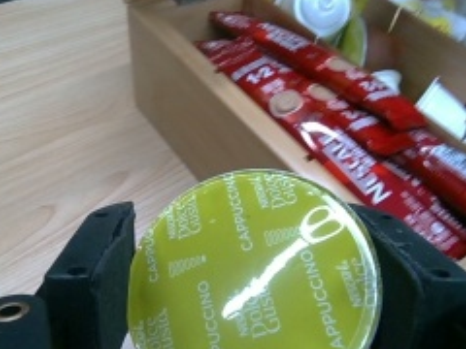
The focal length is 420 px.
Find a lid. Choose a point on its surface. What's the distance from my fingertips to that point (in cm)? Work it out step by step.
Where the fingertips would meet: pixel (234, 235), depth ≈ 11.2 cm
Lid: pixel (255, 293), depth ≈ 7.3 cm
Ahead = object depth − fingertip depth = 7.3 − 11.2 = -3.9 cm
Right of the fingertips ≈ 0.0 cm
Down from the fingertips ≈ 0.8 cm
Total distance = √(ahead² + right² + down²) = √((-3.9)² + 0.0² + 0.8²) = 4.0 cm
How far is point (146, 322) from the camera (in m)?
0.076
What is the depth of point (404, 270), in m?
0.071
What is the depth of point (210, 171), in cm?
24.3
